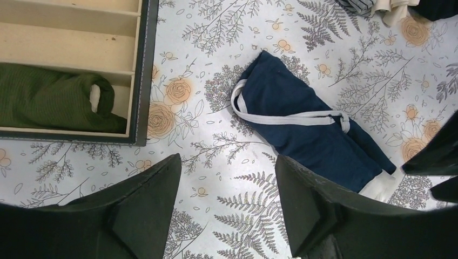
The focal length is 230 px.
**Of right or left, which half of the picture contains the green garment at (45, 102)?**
left

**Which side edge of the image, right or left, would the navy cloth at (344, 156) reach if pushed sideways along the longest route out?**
left

